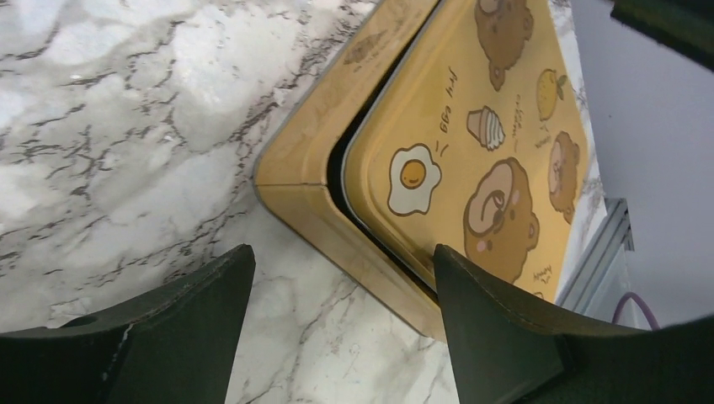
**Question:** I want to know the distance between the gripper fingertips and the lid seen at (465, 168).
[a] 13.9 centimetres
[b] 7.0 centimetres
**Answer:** [b]

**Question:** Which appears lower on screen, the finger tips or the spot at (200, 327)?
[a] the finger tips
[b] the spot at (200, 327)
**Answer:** [b]

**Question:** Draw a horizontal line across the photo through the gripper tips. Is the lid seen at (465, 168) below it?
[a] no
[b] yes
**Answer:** [a]

